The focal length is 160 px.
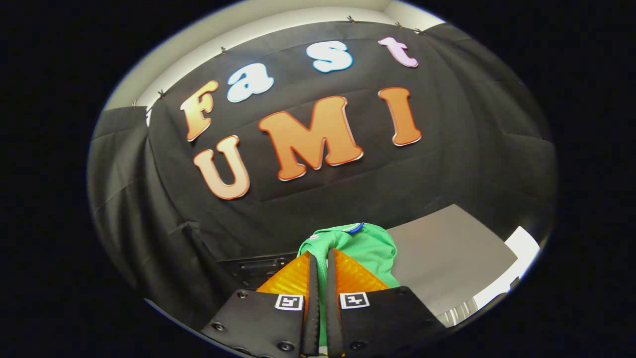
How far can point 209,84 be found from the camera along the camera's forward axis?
0.51 meters

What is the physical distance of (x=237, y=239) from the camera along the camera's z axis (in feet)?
2.55

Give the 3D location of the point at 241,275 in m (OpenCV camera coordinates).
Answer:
(-0.302, 0.399, 0.434)

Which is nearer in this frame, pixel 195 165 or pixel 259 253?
pixel 195 165

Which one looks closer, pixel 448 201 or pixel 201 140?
pixel 201 140

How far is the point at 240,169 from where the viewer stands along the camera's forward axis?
651mm

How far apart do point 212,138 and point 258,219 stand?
1.673 ft

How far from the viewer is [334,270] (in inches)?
3.64

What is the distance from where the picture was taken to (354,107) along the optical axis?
0.58 m

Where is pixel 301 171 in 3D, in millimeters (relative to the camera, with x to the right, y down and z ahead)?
(-88, -49, 662)

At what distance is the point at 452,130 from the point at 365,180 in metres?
0.61

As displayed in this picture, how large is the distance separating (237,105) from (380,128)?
2.095ft

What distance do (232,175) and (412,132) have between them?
86.2 centimetres

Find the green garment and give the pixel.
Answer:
(372, 248)

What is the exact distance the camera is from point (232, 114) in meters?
0.57

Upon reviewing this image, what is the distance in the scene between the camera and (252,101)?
56.1 centimetres

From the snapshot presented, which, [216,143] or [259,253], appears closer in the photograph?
[216,143]

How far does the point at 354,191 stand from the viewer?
70.1 cm
